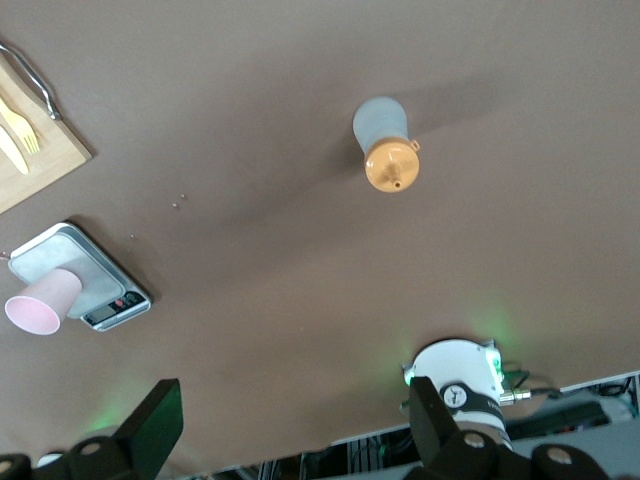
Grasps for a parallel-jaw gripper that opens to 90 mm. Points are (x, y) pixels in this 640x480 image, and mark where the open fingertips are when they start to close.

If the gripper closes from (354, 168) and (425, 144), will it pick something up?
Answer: Yes

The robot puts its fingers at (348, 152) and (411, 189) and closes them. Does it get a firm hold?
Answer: Yes

